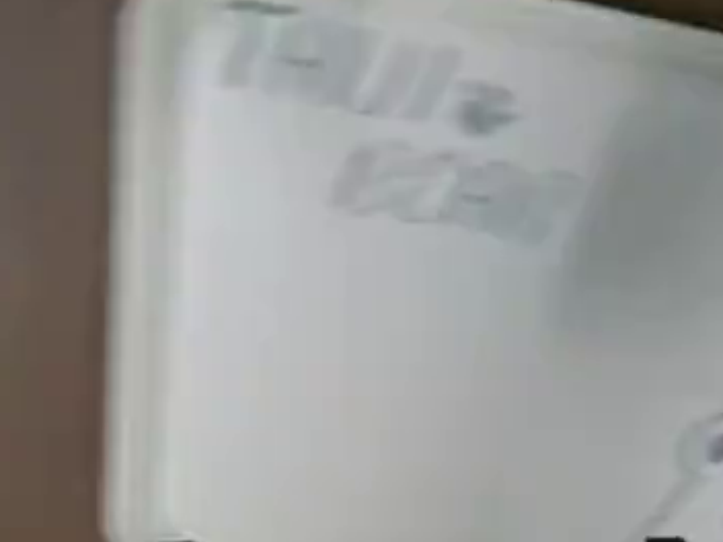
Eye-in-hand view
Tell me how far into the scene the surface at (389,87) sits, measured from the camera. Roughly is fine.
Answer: I'd say 22 centimeters.
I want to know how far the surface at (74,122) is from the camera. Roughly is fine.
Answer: Approximately 24 centimeters.
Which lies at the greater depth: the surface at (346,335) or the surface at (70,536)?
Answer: The surface at (70,536) is the more distant one.
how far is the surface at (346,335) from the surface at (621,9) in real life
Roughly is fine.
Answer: Somewhere around 13 centimeters.
